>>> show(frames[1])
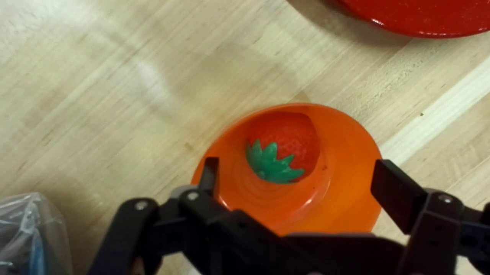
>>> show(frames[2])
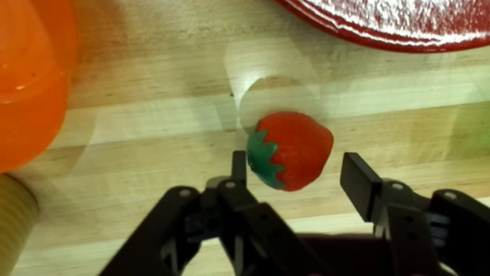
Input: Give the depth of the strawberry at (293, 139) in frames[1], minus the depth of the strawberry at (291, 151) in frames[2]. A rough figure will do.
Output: 3 cm
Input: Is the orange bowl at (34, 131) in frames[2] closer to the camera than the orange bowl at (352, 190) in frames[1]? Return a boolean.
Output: true
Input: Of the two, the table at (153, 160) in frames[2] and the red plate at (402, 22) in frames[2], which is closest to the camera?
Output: the red plate
